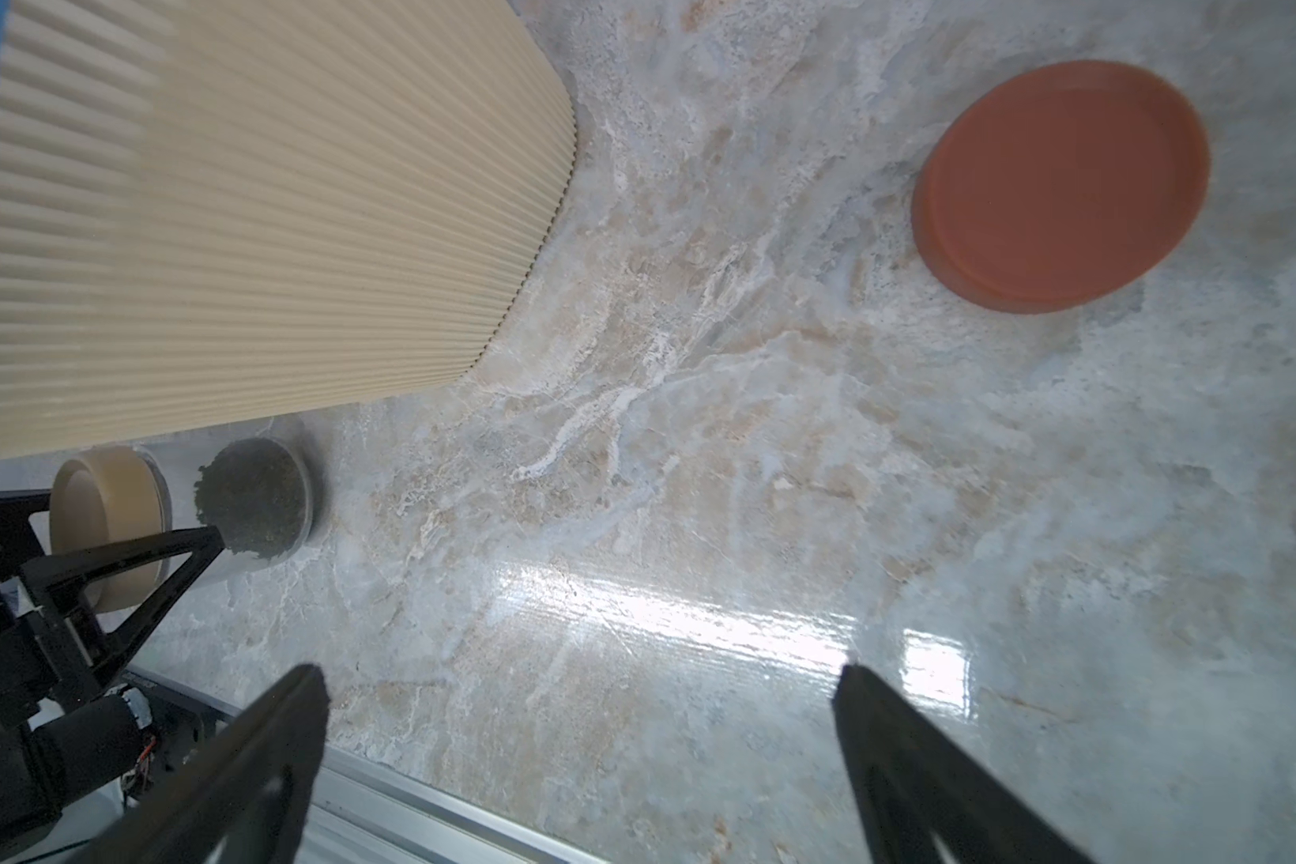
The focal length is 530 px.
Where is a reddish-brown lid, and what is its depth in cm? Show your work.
Pixel: (1060, 186)
Edges: (1013, 78), (1105, 293)
Size in the image = √((1105 - 1013)² + (293 - 78)²) = 234 px
Physical size ≈ 8.1 cm
Distance = focal length × physical size / size in the image = 530 × 8.1 / 234 = 18.3 cm
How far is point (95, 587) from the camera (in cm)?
26.8
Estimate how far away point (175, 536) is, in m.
0.29
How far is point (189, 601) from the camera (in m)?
0.44
